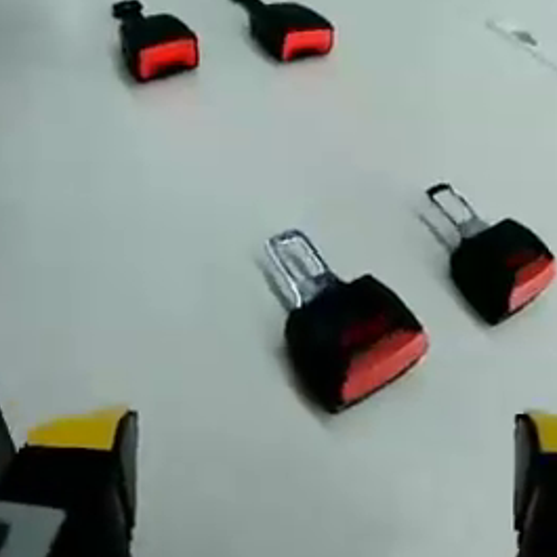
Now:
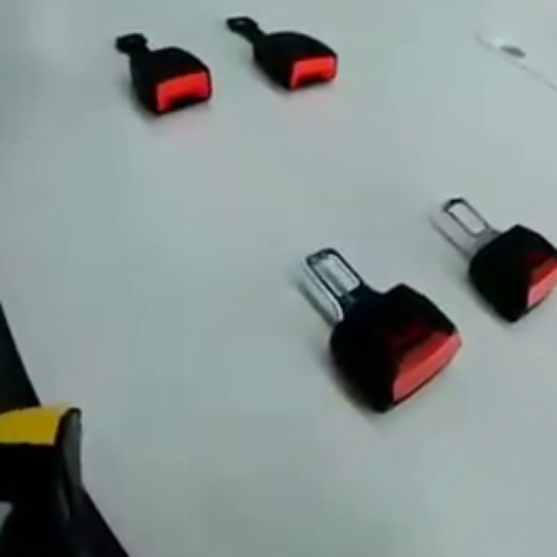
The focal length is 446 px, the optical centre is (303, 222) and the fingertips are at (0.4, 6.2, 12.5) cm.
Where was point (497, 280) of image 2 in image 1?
[477, 277]
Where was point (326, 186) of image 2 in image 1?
[306, 165]
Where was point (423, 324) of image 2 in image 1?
[387, 320]
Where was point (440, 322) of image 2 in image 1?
[405, 319]
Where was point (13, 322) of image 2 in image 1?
out of view
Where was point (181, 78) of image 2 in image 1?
[167, 45]
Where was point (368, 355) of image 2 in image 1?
[317, 350]
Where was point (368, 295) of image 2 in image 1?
[332, 283]
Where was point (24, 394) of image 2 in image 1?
out of view
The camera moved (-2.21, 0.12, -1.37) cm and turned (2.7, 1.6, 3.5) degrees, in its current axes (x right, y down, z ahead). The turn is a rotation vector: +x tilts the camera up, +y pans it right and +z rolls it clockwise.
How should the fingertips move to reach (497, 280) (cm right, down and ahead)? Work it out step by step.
In image 1: (477, 277)
Lens distortion: too large to triangulate
Depth by eye ≈ 22.9 cm
Right of the camera ≈ 10.7 cm
Down from the camera ≈ 3.2 cm
Offset = (right, down, depth) - fingertips = (10.7, 3.2, 22.9) - (0.4, 6.2, 12.5) = (10.3, -3.0, 10.4) cm
Between the fingers? no
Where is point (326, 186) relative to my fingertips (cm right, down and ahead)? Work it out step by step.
In image 1: (306, 165)
Lens distortion: small
With the camera's turn undone = (306, 165) rotated by (-2.7, -1.6, -3.5) degrees = (291, 187)
Shift in x = 291 - 326 = -35 px
Pixels from centre = 291 - 303 = -12 px
Depth = (focal length · move right - pixels from centre · move ahead) / shift = (446 · (-2.21) - (-12) · (-1.37)) / (-35) = (-985.66 - 16.44) / (-35) = -1002.1 / (-35) = 28.6 cm
Right of the camera = (x - centre x) · depth / focal length = (326 - 303) · 28.6 / 446 = 1.5 cm
Down from the camera = (y - centre y) · depth / focal length = (186 - 222) · 28.6 / 446 = -2.3 cm
Offset = (right, down, depth) - fingertips = (1.5, -2.3, 28.6) - (0.4, 6.2, 12.5) = (1.1, -8.5, 16.1) cm
Between the fingers? no
